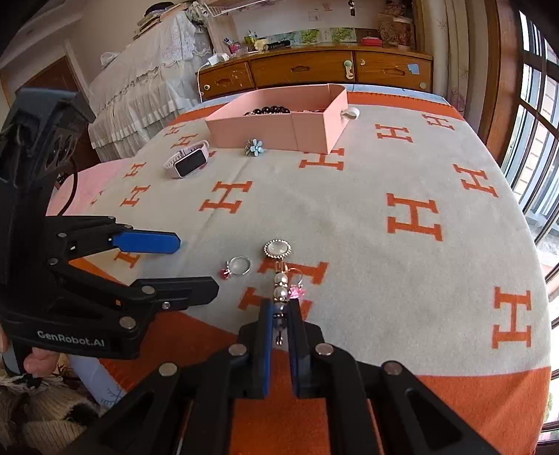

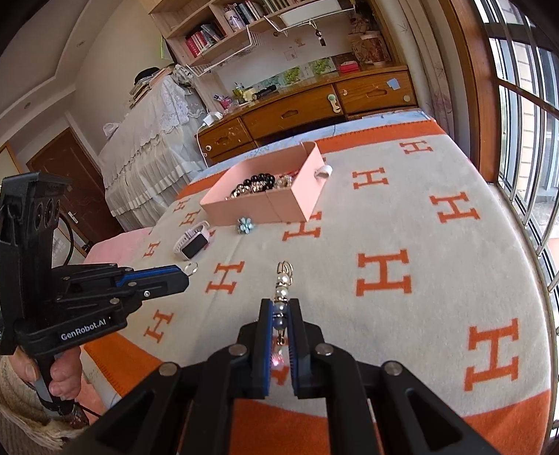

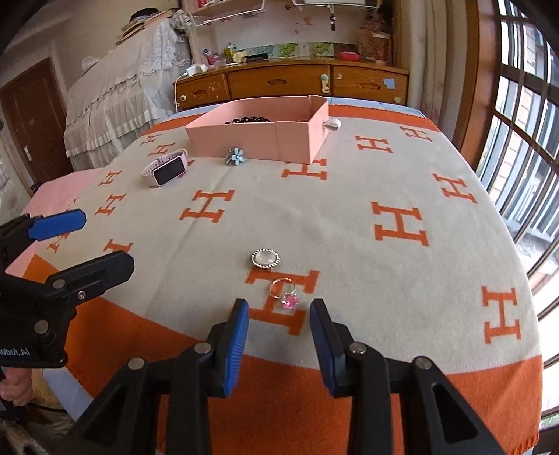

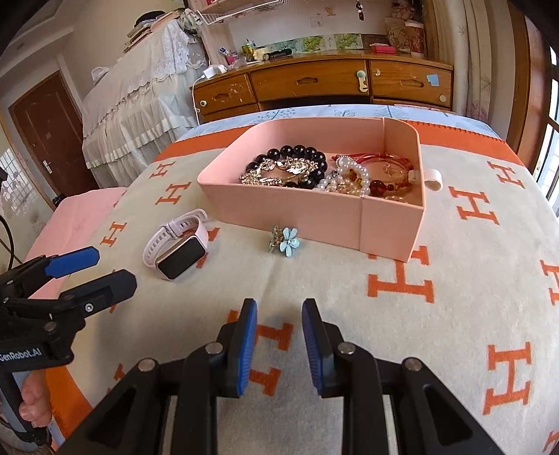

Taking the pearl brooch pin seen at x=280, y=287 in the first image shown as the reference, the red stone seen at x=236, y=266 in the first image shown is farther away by 3.3 centimetres.
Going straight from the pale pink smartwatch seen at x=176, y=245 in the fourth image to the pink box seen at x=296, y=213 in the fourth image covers 9.7 centimetres.
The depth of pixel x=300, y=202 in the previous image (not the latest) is 19.6 centimetres.
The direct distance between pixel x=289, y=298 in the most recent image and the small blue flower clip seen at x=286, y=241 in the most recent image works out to 4.0 centimetres.
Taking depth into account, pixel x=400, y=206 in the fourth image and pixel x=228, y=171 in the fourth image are 16.7 centimetres apart.
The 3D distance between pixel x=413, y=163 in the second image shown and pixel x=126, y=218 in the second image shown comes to 244.9 centimetres.
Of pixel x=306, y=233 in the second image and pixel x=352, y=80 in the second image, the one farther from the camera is pixel x=352, y=80 in the second image.
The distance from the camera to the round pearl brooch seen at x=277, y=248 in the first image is 15.9 centimetres.
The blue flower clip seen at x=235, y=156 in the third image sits 25.1 centimetres from the camera.
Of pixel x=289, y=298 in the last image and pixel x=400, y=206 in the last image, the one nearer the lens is pixel x=400, y=206 in the last image.
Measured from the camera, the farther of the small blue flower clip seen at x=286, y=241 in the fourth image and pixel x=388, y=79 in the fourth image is pixel x=388, y=79 in the fourth image.
